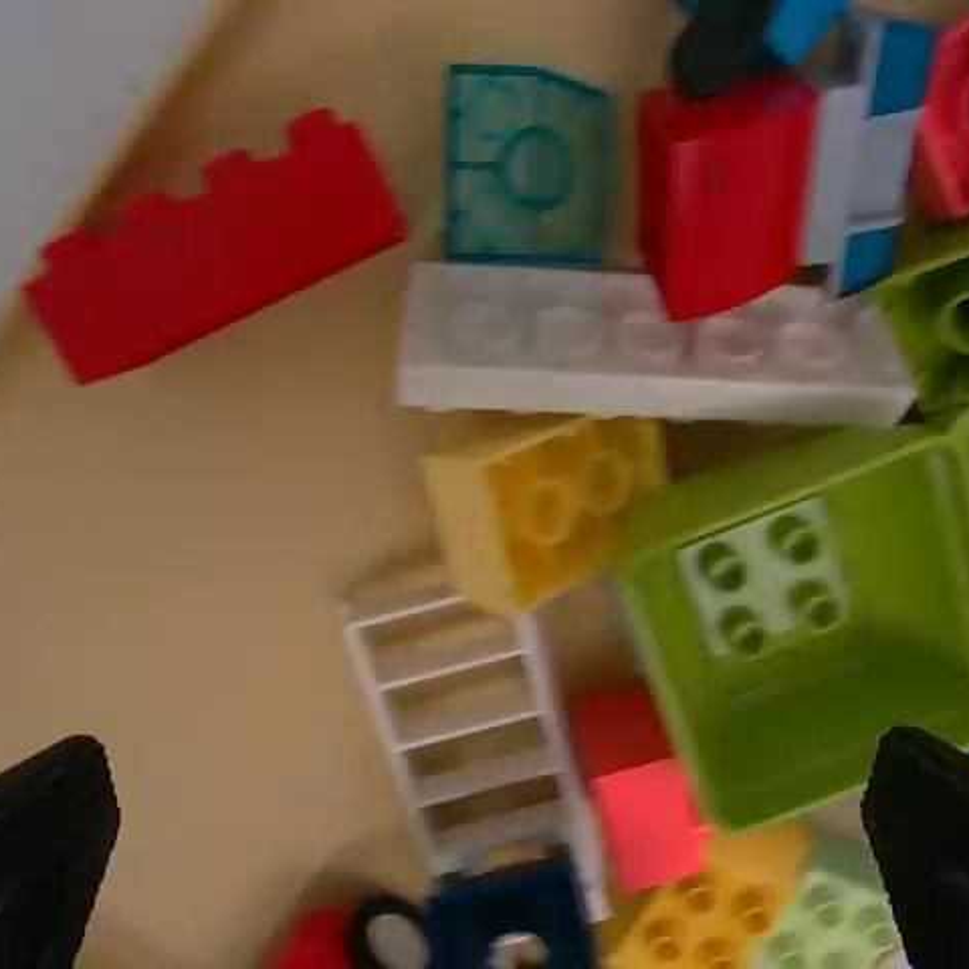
Query: Using screen coordinates where y increases downward, is the dy needed to move a cursor from the long white brick located at (655, 348) to the green box-shaped block located at (834, 624) positive or negative?
Result: positive
Query: Suppose the robot spins its wrist half a turn around the camera's viewing axis. Would the long white brick located at (655, 348) then appear left or right of the red toothed brick located at (221, 253)?
Result: left
Query: Horizontally in the camera view, the space between the long white brick located at (655, 348) and the red toothed brick located at (221, 253) lies on which side of the long white brick located at (655, 348), left or right?
Result: left
Query: If the green box-shaped block located at (834, 624) were exchanged with the yellow brick located at (531, 513), would the green box-shaped block located at (834, 624) have to travel leftward in the camera's view?
Result: yes
Query: Listing the green box-shaped block located at (834, 624) and the yellow brick located at (531, 513) by position from left to right, someone accidentally reversed the order. Which ended up last, the green box-shaped block located at (834, 624) or the yellow brick located at (531, 513)?
Result: the yellow brick
